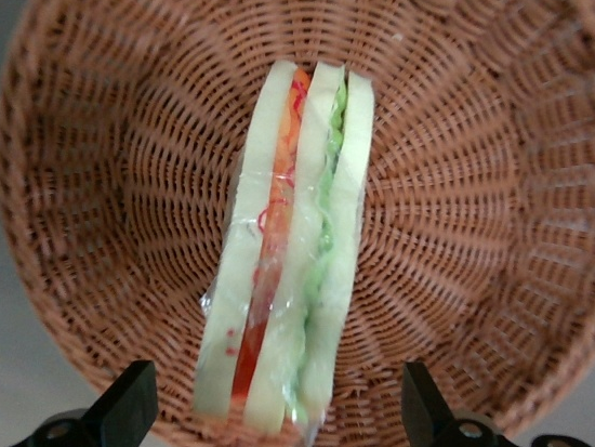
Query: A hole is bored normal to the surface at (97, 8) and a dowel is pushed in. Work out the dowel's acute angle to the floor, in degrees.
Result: 35°.
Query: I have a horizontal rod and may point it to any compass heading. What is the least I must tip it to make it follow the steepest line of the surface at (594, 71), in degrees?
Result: 60°.
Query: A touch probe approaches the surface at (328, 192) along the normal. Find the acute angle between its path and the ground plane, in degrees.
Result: 46°.
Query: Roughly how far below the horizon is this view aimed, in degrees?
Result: 73°.
